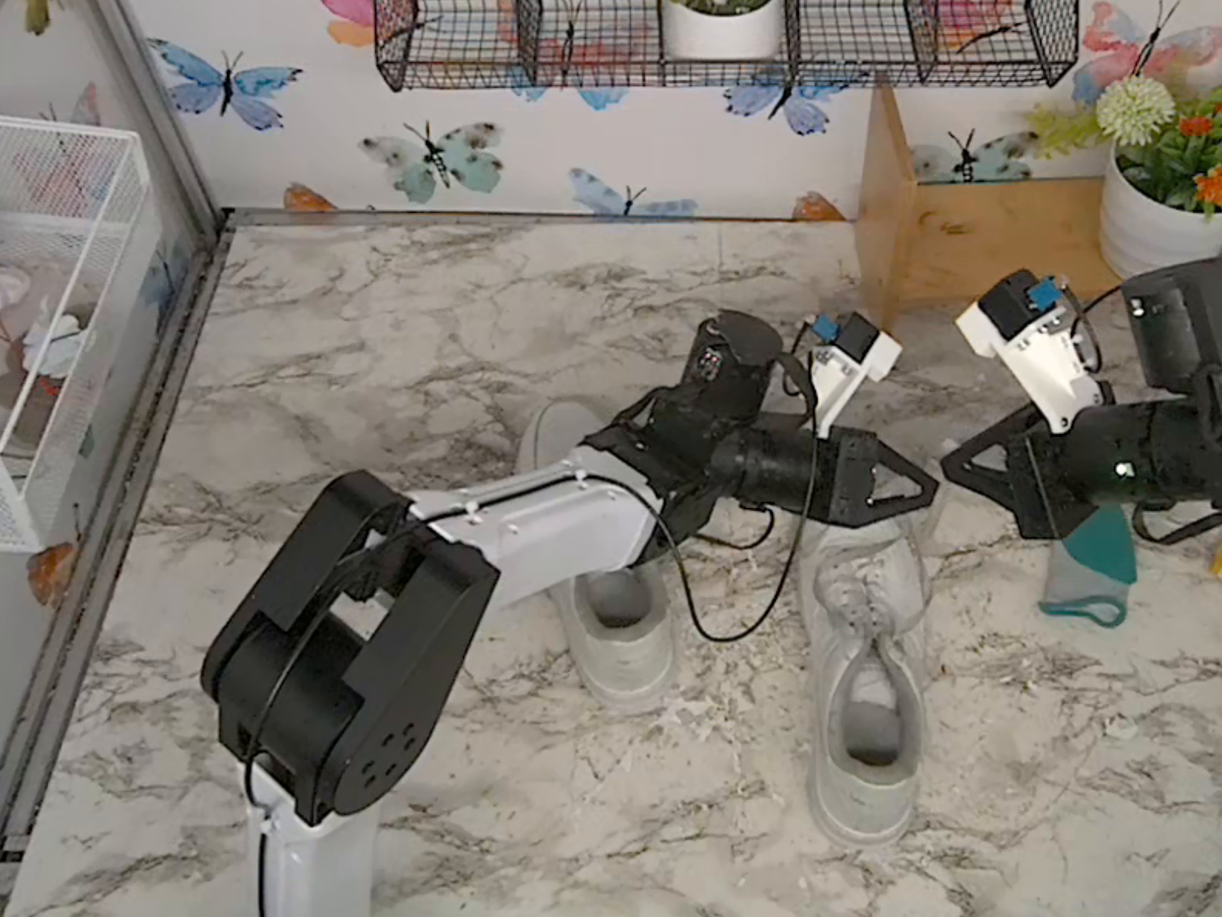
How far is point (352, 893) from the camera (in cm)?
60.9
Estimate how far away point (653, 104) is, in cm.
116.6
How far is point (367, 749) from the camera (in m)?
0.49
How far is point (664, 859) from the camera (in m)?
0.83
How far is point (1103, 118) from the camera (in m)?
1.02
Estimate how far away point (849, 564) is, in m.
0.90
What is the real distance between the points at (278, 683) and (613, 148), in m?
0.73
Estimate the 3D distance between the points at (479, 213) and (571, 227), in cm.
10.5
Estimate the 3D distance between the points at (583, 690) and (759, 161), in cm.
54.1
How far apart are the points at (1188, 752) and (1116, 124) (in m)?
0.51
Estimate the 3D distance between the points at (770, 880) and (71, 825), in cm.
51.1
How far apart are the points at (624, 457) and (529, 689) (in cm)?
29.8
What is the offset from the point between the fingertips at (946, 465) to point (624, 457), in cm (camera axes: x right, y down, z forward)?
-20.7, -1.0, -4.8
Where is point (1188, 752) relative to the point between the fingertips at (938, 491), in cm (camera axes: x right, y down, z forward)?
19.7, 20.3, 4.0
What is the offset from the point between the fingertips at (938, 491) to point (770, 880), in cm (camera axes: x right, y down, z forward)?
-12.2, 27.4, -1.2
